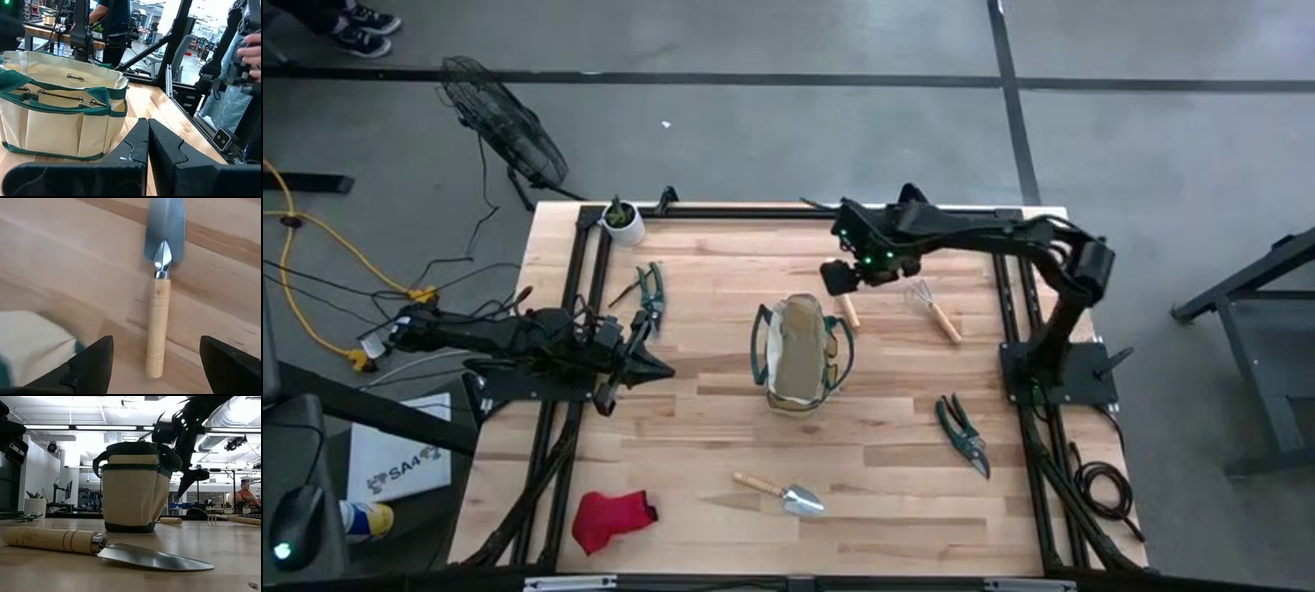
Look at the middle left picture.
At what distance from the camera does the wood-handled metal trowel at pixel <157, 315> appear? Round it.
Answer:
18 cm.
